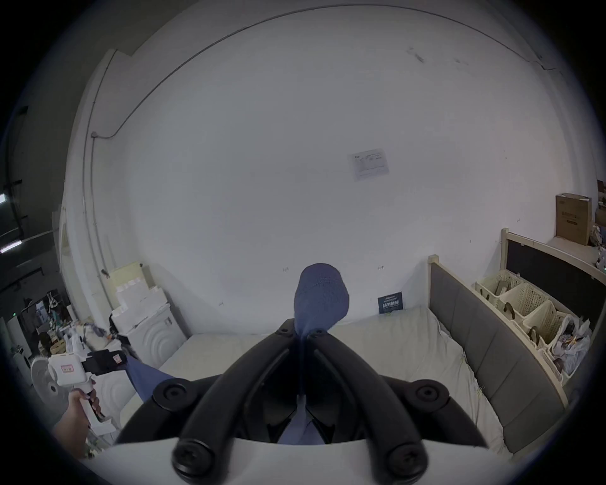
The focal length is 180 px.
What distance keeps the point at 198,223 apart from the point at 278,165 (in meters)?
0.744

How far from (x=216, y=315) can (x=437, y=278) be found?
65.94 inches

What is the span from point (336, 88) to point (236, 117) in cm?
70.2

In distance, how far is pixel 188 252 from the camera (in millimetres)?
1276

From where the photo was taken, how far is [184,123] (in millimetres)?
1030

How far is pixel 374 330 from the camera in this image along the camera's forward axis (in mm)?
973

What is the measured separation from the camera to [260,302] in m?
1.256

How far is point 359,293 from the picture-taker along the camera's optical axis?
3.716ft

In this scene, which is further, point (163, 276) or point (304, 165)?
point (163, 276)

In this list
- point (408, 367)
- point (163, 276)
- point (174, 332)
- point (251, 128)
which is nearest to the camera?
point (408, 367)

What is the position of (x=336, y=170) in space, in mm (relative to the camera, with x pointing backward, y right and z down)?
(-995, 197, -429)

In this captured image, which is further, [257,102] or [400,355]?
[257,102]

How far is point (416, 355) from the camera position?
646 mm

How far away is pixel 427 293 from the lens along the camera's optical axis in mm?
1009

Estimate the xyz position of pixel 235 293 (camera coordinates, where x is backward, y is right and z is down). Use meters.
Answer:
(-1.277, -0.515, 0.391)

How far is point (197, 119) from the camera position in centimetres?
101.3

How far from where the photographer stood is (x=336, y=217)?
1.055 meters

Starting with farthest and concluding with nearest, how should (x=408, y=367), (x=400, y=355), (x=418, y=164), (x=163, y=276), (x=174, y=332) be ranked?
(x=163, y=276) > (x=174, y=332) > (x=418, y=164) > (x=400, y=355) > (x=408, y=367)

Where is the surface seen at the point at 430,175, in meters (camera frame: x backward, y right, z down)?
(-0.902, 0.811, -0.431)

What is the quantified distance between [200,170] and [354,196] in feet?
3.556

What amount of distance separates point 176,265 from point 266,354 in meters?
1.688

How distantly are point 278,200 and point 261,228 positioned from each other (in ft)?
0.691
